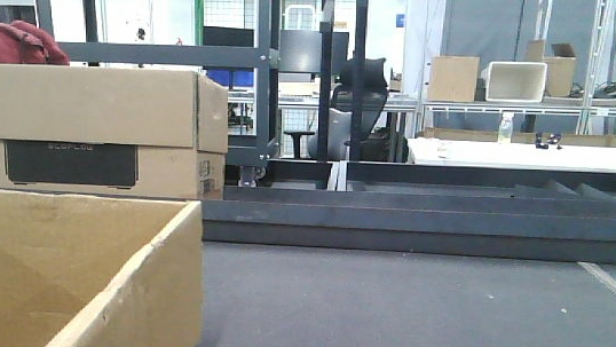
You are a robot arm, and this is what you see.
real length of the dark label at [33, 162]: 245 millimetres
the dark label at [33, 162] physical width: 76 millimetres
the dark label at [33, 162] depth from viewpoint: 1056 millimetres
